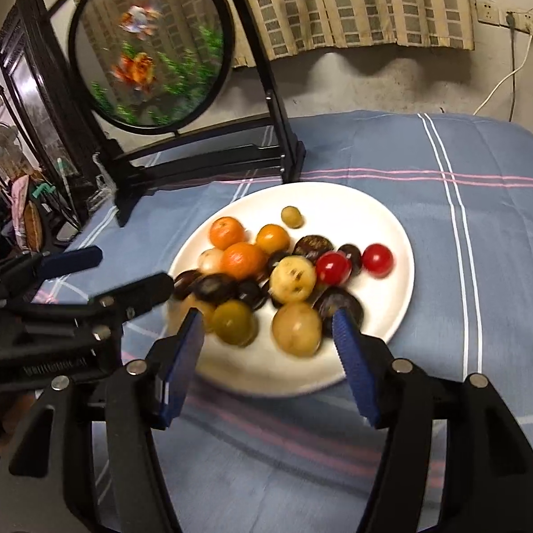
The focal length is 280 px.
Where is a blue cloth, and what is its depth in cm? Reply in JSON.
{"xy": [481, 200], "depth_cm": 25.4}
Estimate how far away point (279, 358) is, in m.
0.227
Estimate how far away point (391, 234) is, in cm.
25.7
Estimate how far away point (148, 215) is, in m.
0.462
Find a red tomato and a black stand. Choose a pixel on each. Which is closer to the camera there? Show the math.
Red tomato: pixel (379, 260), depth ≈ 23.5 cm
Black stand: pixel (282, 157), depth ≈ 35.8 cm
Depths: 23.5 < 35.8
Closer: red tomato
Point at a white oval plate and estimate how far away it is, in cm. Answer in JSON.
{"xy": [337, 212], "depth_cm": 31.3}
